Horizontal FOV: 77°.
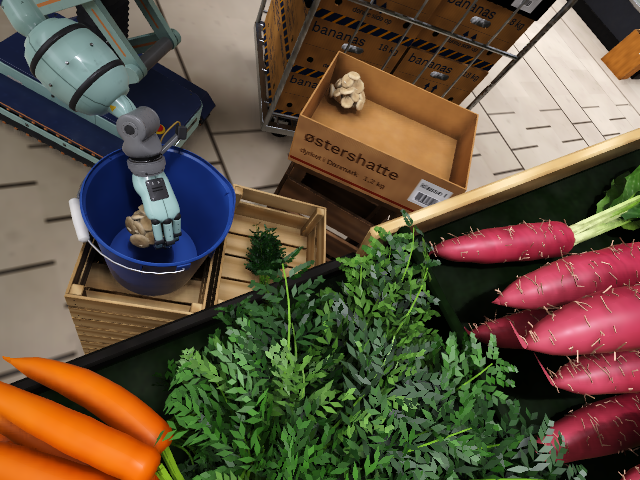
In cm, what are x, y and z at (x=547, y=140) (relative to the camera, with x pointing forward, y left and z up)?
(296.4, -167.5, 73.3)

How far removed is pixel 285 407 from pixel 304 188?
89.2cm

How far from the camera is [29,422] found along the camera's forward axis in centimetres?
30.4

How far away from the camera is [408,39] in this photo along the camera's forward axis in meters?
1.462

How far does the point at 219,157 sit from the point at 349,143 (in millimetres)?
985

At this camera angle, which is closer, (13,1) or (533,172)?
(533,172)

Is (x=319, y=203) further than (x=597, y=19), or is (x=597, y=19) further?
(x=597, y=19)

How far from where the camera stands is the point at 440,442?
0.864 feet

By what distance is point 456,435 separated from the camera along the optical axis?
0.268 meters

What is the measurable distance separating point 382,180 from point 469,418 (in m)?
0.720

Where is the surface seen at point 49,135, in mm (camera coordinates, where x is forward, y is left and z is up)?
(1406, 945, 365)

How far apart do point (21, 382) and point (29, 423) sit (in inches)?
4.47

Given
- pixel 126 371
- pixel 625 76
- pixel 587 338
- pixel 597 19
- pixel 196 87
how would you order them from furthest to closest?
pixel 597 19
pixel 625 76
pixel 196 87
pixel 126 371
pixel 587 338

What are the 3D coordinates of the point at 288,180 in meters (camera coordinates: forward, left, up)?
(1.132, 0.089, 0.167)

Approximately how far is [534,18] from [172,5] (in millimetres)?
1677

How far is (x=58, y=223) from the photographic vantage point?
134.4 cm

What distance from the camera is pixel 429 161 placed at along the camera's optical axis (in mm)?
1039

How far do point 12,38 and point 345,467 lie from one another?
68.33 inches

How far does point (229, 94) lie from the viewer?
75.46 inches

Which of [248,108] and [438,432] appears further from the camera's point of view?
[248,108]

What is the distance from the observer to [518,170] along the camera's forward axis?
2621 mm

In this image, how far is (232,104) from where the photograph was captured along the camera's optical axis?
189.5 cm

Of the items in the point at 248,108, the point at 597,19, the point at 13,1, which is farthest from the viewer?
the point at 597,19
